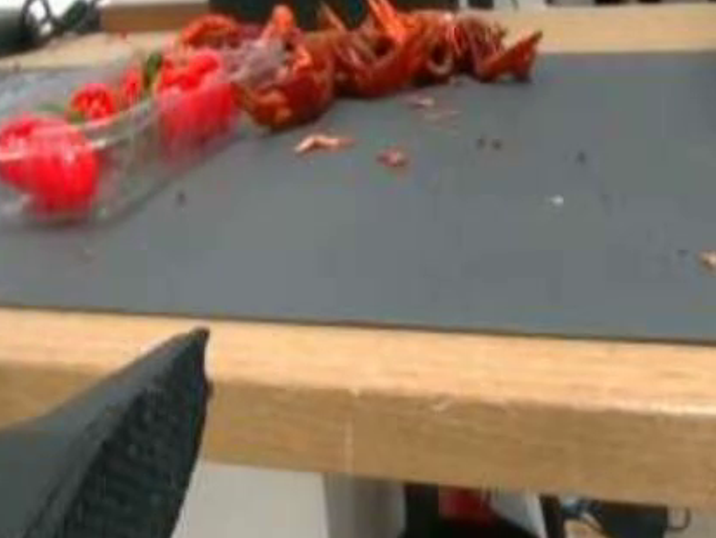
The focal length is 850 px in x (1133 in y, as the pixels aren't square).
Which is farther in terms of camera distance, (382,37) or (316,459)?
(382,37)

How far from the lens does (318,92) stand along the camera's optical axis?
496mm

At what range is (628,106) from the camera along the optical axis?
45.4cm

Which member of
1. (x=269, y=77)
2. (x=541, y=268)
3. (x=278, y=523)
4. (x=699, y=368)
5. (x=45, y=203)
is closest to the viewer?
(x=699, y=368)

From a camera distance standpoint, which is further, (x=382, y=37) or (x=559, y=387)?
(x=382, y=37)

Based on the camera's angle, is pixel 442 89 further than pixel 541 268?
Yes

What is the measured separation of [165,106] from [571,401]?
0.814 feet

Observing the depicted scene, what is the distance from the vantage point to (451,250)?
30.5cm

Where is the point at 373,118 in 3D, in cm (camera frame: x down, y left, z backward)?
(-6.3, -1.1, -48.8)

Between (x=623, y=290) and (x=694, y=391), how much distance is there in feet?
0.185

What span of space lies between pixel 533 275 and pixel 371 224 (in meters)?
0.080

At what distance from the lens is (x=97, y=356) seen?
0.273 metres

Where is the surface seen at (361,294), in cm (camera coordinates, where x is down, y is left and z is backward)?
(0.7, -0.2, -28.2)

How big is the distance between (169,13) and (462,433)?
0.791 metres

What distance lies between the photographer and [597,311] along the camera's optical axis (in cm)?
24.8

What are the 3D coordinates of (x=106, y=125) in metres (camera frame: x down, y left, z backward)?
(-0.044, 0.101, -0.369)

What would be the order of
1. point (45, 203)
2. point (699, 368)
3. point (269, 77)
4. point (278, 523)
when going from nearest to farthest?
point (699, 368)
point (45, 203)
point (269, 77)
point (278, 523)

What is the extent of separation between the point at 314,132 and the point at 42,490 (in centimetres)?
38.9

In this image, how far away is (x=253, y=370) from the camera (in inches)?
9.81

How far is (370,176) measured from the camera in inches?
15.40

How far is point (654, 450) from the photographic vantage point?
203mm

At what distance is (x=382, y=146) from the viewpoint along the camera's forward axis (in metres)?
0.436

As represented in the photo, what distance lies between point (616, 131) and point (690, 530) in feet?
3.777
